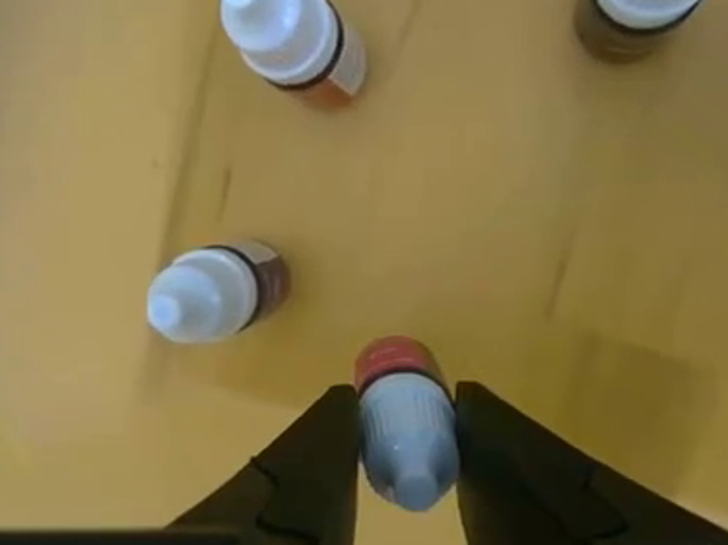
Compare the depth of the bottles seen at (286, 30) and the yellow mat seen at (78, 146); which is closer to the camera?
Measured from the camera, the closer of the bottles seen at (286, 30) and the yellow mat seen at (78, 146) is the bottles.
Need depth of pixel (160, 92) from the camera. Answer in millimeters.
The distance between the lens and pixel (160, 92) is 151 mm.
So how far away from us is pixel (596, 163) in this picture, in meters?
From the lens, pixel (596, 163) is about 0.131 m away.
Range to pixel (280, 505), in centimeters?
From the viewpoint of this photo, pixel (280, 505) is 6.3 cm away.
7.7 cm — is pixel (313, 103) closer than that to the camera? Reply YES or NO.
NO.
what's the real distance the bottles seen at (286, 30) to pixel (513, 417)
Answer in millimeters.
Measured in 3D, the distance from the bottles seen at (286, 30) to pixel (513, 417) is 69 mm.
